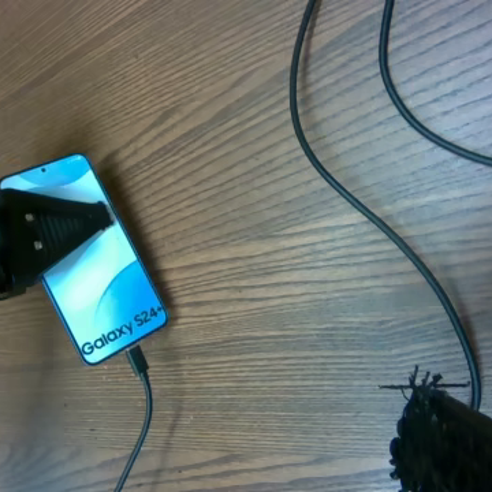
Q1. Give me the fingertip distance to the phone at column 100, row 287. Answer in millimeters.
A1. 264

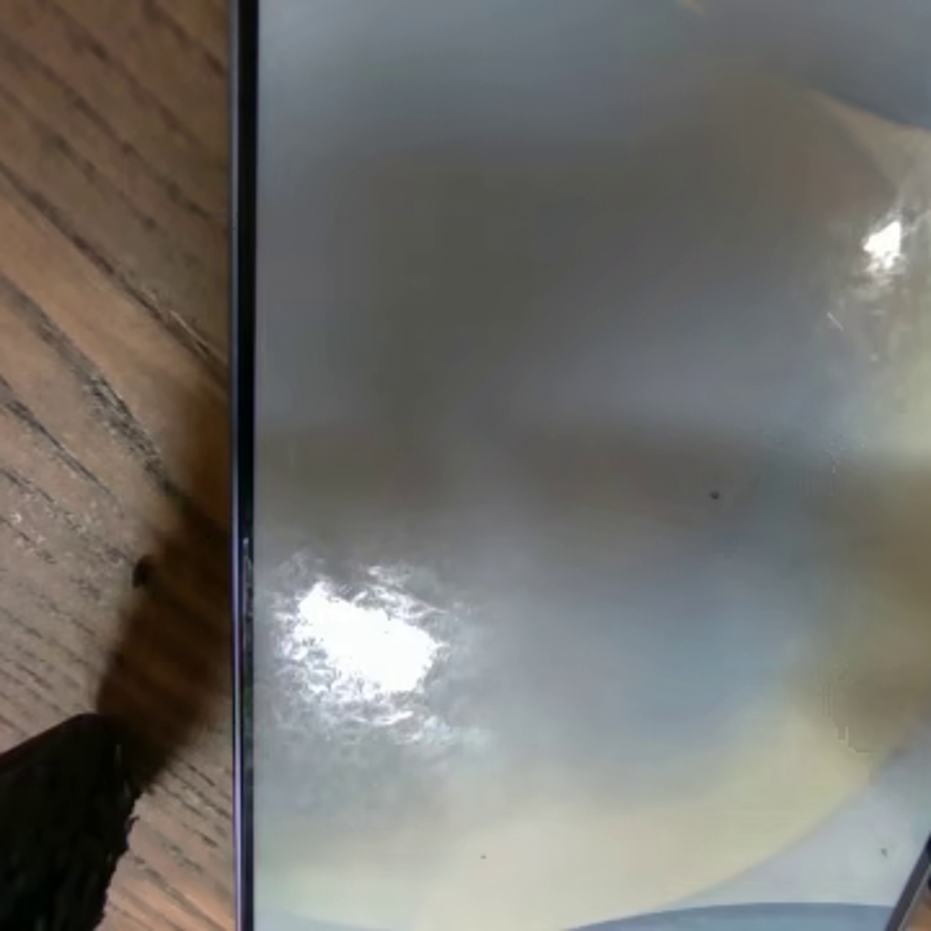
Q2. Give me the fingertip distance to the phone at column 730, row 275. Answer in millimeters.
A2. 58

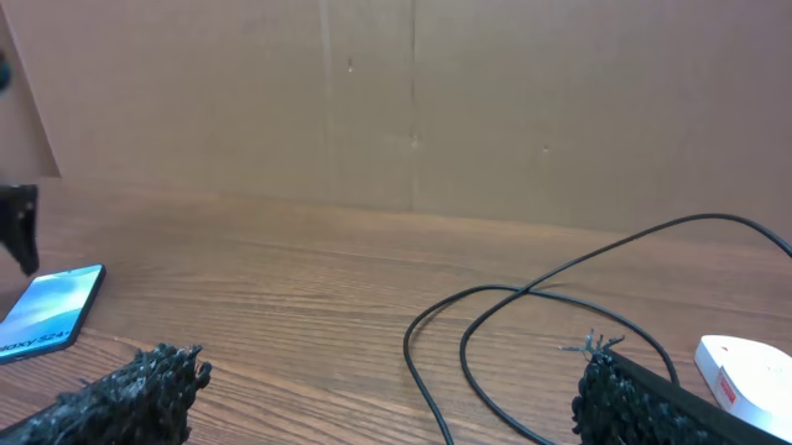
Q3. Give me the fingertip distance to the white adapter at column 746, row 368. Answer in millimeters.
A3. 347

